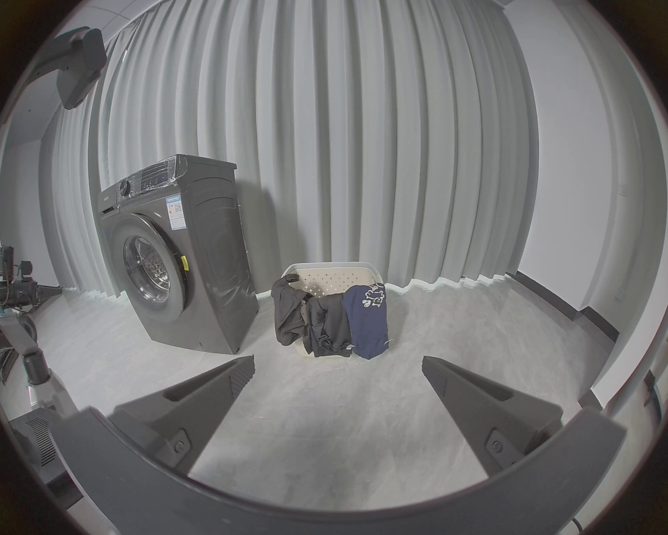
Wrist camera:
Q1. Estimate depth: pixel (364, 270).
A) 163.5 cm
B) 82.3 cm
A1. B

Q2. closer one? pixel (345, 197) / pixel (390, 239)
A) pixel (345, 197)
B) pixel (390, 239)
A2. A

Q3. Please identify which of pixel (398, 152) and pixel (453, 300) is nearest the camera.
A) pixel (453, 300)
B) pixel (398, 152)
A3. B

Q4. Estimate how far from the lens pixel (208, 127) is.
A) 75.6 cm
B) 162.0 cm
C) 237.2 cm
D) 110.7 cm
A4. A

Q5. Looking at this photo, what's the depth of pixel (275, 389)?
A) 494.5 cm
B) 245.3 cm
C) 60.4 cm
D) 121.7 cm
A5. C

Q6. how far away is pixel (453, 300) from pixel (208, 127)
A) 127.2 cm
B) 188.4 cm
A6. B

